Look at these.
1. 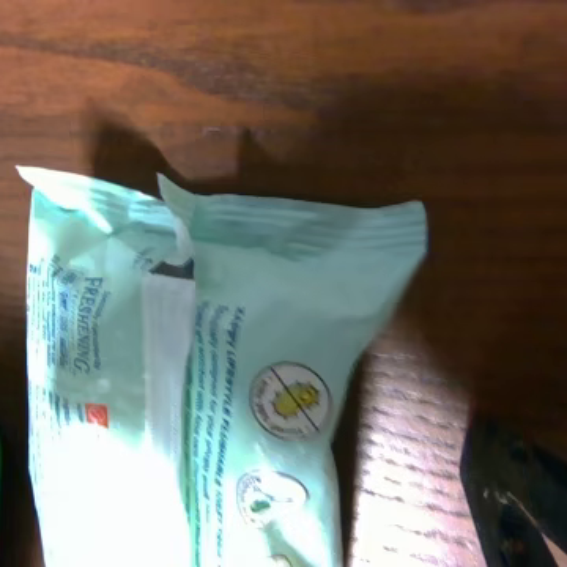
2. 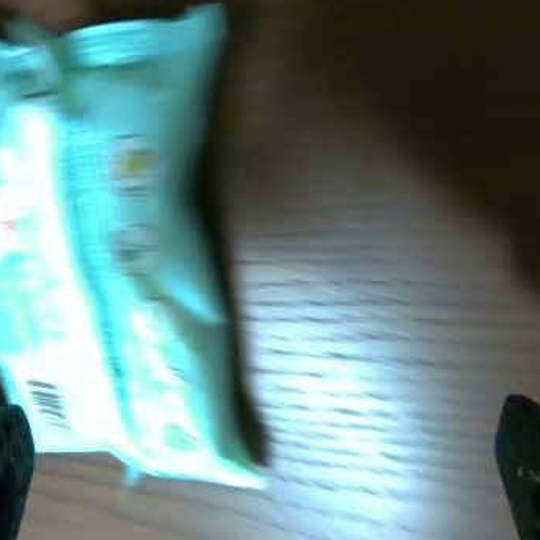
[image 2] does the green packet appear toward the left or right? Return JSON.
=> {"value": "left"}
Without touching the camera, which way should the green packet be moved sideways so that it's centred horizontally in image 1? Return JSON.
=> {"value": "right"}
